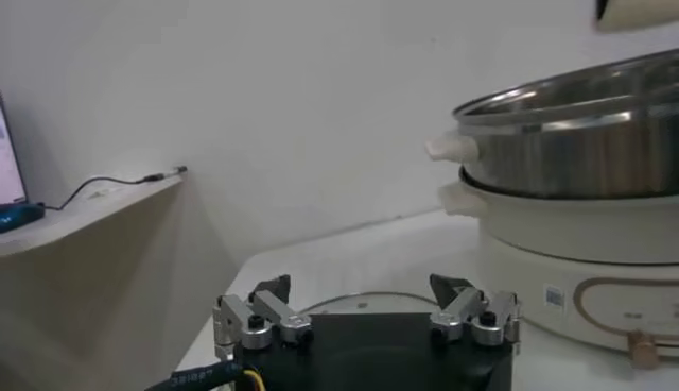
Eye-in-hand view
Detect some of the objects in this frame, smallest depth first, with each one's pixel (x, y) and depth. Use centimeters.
- stainless steel steamer pot: [608, 131], 23.2 cm
- white electric cooker: [605, 273], 26.8 cm
- dark blue computer mouse: [12, 216], 51.5 cm

